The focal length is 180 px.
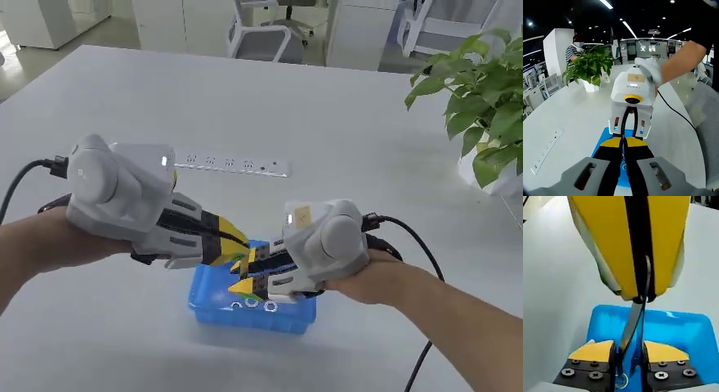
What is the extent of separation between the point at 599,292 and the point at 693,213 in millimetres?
494

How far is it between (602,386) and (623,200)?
72mm

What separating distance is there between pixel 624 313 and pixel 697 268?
0.716 feet

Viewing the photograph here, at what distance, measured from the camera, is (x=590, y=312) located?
23.6 centimetres

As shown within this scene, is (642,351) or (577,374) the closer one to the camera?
(577,374)

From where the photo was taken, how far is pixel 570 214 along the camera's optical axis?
0.435 meters

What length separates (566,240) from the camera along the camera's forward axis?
1.133ft

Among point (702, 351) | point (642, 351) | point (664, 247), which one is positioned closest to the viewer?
point (664, 247)

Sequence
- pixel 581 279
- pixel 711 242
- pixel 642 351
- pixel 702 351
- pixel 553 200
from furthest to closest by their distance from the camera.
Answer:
pixel 553 200 → pixel 711 242 → pixel 581 279 → pixel 702 351 → pixel 642 351

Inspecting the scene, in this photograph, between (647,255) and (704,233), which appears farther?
(704,233)

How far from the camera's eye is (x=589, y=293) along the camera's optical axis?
10.19 inches

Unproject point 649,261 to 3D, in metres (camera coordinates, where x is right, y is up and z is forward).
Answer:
(0.009, 0.011, 0.059)

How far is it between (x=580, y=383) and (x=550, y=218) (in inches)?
17.15

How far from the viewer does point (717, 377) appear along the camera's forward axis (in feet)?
0.449

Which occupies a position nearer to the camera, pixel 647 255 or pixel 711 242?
pixel 647 255

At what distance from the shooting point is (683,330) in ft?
0.632

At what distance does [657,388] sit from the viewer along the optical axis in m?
0.068

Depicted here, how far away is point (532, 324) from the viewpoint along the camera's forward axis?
0.209m

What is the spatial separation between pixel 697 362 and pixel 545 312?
19.2 cm

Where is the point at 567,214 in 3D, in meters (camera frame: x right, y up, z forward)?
(-0.144, 0.203, 0.432)

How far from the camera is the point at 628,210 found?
5.7 centimetres

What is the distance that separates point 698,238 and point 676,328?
1.054 ft

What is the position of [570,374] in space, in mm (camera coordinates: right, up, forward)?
(-22, -37, 75)
